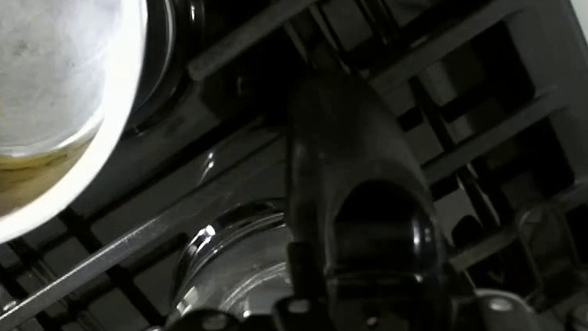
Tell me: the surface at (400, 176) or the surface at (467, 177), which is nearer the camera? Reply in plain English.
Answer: That's the surface at (400, 176).
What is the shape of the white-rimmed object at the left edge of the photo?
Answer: The visible part of its rim is curved, which suggests that the object is round.
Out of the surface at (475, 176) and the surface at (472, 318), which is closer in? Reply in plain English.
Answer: Should be the surface at (472, 318).
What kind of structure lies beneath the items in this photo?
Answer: A dark open framework of crossing bars, resembling a rack or grate, lies beneath the items.
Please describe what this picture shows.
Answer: The picture shows a dark gripper above a framework of crossing bars, with part of a white-rimmed vessel at the left and a clear, curved, shiny object near the bottom.
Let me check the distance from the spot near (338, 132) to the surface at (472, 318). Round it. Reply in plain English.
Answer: Close to 8 centimeters.
